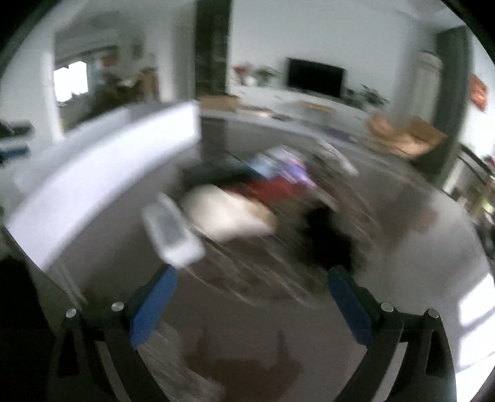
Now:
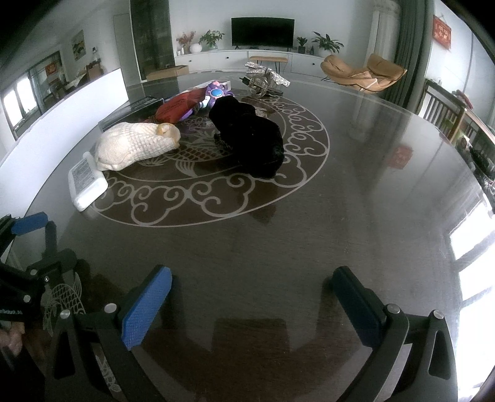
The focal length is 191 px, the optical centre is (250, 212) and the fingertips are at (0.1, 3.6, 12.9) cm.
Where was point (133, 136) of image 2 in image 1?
[234, 213]
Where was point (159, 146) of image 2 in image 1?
[257, 229]
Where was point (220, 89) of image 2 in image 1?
[301, 171]
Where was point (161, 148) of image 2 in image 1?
[259, 232]
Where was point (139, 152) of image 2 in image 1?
[239, 230]
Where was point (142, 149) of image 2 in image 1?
[241, 228]
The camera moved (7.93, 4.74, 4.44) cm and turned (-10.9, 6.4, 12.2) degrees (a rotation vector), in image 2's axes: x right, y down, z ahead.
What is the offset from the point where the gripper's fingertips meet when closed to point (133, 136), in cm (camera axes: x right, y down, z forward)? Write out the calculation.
Same point in image 1: (234, 213)
Lens distortion: too large to triangulate
Depth ≈ 16.3 cm
Right of the camera ≈ -12.5 cm
Down from the camera ≈ -8.0 cm
Offset = (right, down, depth) - fingertips = (-12.5, -8.0, 16.3) - (0.1, 3.6, 12.9) = (-12.6, -11.6, 3.4) cm
Between the fingers? no
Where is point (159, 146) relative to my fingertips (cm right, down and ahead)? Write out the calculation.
Same point in image 1: (257, 229)
Lens distortion: too large to triangulate
Depth ≈ 17.6 cm
Right of the camera ≈ -9.6 cm
Down from the camera ≈ -7.0 cm
Offset = (right, down, depth) - fingertips = (-9.6, -7.0, 17.6) - (0.1, 3.6, 12.9) = (-9.7, -10.6, 4.7) cm
Between the fingers? no
